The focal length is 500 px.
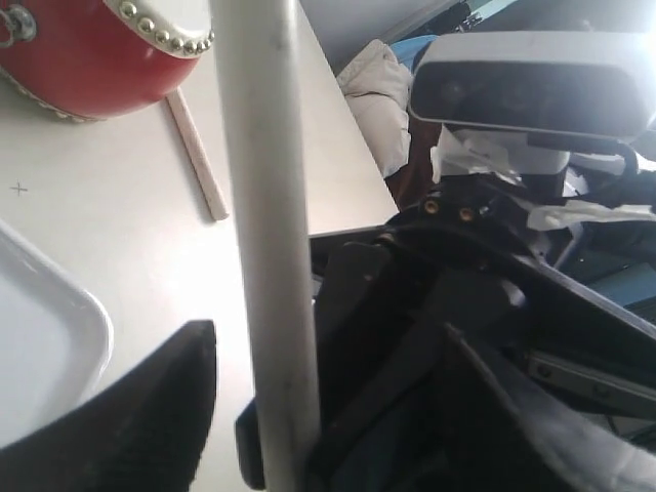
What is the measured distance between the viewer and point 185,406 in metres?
0.10

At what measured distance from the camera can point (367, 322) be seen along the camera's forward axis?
14.6 cm

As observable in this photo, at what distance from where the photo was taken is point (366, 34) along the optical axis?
129.8 cm

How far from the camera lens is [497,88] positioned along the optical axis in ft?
0.54

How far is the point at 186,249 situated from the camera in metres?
0.39

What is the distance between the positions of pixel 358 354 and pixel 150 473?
71 millimetres

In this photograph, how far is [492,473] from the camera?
86 millimetres

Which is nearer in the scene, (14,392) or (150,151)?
(14,392)

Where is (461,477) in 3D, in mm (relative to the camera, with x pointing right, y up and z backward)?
(27, -51, -102)

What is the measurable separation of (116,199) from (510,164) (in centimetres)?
27.0

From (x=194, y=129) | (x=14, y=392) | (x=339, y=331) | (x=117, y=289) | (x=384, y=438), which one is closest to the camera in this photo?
(x=384, y=438)

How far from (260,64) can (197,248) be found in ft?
1.14

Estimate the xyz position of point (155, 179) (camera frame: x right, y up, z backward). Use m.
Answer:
(-0.133, 0.034, -0.395)

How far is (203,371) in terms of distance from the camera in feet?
0.35

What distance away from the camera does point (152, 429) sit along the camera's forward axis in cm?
8.0

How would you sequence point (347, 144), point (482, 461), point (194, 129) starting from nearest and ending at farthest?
point (482, 461) → point (194, 129) → point (347, 144)

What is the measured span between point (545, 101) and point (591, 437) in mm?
113

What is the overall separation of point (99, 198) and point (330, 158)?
45.1 cm

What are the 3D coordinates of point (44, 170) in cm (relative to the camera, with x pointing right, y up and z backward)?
(-17.2, 3.2, -31.2)

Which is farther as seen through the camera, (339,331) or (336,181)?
(336,181)

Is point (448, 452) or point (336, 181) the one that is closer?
point (448, 452)

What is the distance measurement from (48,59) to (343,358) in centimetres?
25.7

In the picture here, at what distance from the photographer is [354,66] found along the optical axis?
1.06 m
